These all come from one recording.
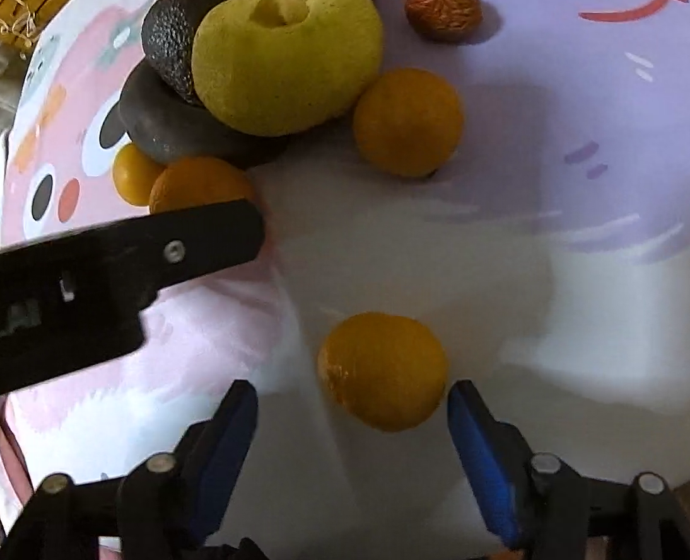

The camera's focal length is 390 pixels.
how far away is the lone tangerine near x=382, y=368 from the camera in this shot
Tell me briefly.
About 0.109 meters.
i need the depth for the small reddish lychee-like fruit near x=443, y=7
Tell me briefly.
Around 0.126 meters.
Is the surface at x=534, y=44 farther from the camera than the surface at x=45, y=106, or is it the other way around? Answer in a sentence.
It would be the surface at x=45, y=106.
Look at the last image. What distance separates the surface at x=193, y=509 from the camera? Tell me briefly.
0.065 meters.
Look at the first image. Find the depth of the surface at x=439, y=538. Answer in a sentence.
I'd say 0.127 meters.
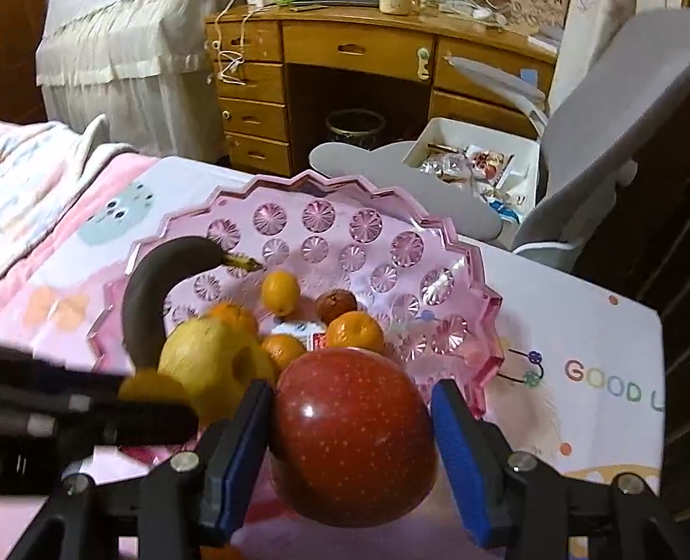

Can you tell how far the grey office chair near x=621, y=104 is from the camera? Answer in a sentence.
That's 0.328 meters.
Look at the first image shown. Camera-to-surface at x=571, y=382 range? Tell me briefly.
0.119 meters, roughly.
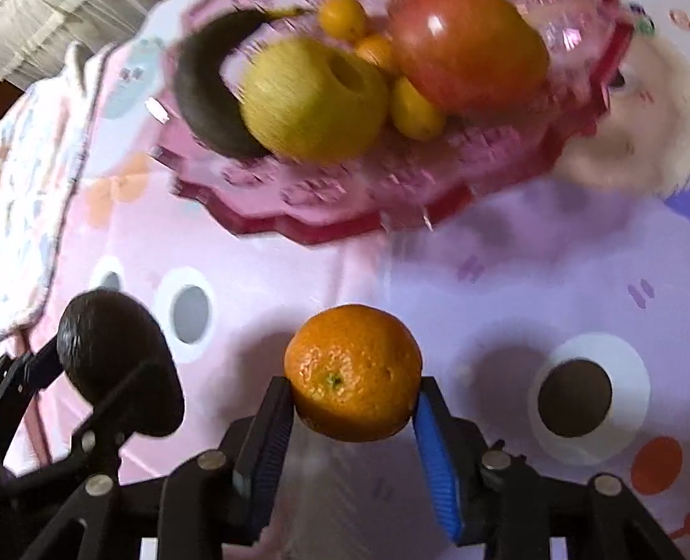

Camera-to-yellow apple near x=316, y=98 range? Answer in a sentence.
It's about 0.148 meters away.
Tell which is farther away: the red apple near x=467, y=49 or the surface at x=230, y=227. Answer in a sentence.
The surface at x=230, y=227 is the farther one.
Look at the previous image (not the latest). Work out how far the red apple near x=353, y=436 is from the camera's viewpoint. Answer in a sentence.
I'd say 0.100 meters.
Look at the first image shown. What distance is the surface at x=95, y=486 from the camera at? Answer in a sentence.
It's about 0.067 meters away.
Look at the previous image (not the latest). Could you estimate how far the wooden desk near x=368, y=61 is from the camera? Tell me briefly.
Maybe 0.984 meters.
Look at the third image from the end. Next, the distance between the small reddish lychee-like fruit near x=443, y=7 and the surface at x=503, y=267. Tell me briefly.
Roughly 0.110 meters in a straight line.
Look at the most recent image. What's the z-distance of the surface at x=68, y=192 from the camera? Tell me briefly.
Roughly 0.599 meters from the viewpoint.
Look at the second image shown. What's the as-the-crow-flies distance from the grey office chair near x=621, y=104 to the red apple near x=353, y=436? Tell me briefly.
Around 0.463 meters.
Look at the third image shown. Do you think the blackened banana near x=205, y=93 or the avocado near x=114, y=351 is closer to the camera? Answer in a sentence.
The avocado sits closer.
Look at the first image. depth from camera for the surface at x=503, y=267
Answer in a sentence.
That's 0.132 meters.
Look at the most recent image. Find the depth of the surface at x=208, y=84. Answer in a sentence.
I'd say 0.190 meters.
